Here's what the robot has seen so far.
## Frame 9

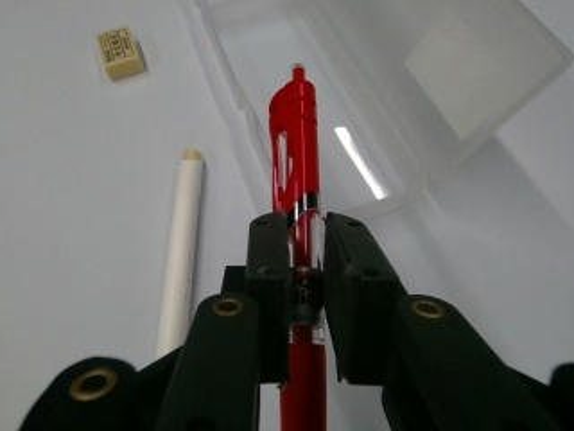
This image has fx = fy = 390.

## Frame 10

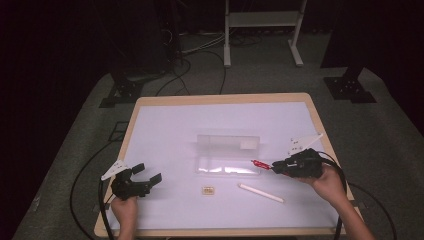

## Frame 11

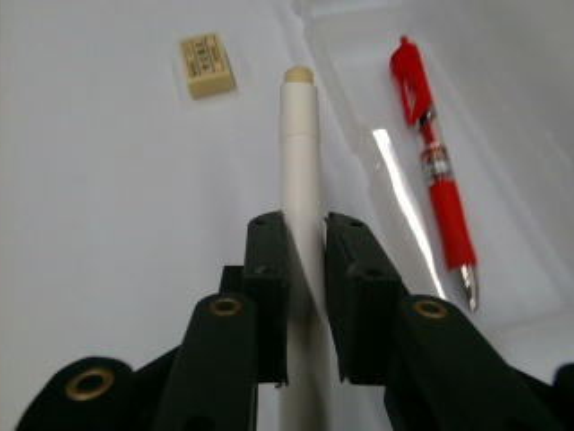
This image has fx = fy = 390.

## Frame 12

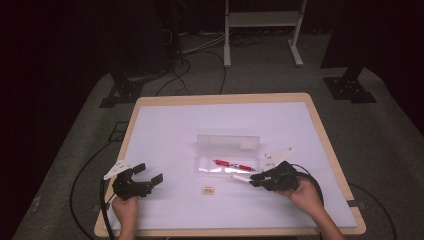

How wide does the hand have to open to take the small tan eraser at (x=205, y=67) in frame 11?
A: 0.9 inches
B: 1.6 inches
A
